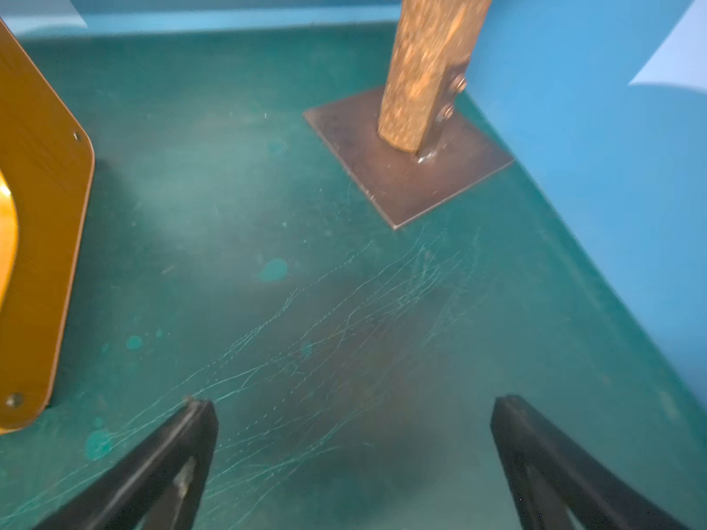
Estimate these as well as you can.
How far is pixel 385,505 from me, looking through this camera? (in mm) approx. 155mm
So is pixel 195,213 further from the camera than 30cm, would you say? no
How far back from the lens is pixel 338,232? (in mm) approx. 231mm
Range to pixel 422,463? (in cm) approx. 16.6cm
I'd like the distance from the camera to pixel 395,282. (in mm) approx. 217mm
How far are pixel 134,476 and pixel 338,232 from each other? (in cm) approx. 18.4cm
